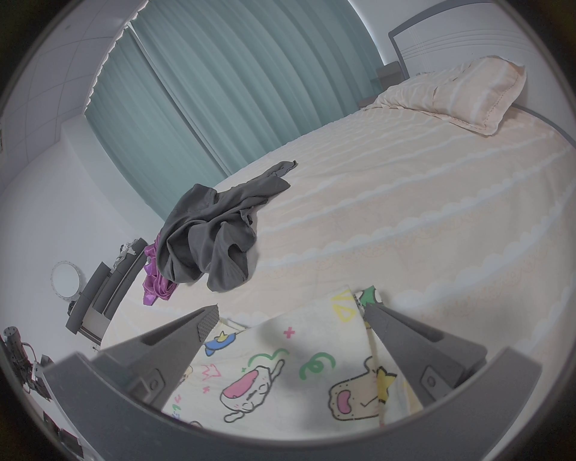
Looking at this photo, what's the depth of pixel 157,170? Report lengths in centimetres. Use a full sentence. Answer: The estimated depth of pixel 157,170 from the camera is 152.1cm.
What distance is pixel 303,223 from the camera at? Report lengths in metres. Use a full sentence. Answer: In camera coordinates, pixel 303,223 has a depth of 0.237m.
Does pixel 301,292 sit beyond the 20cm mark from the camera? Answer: no
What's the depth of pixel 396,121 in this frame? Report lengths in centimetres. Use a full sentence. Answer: From the lens, pixel 396,121 is about 35.7cm away.
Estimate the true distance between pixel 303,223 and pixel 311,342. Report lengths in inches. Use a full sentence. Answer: Going straight from pixel 303,223 to pixel 311,342 covers 6.8in.
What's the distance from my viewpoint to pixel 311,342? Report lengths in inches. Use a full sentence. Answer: The estimated depth of pixel 311,342 from the camera is 3.3in.
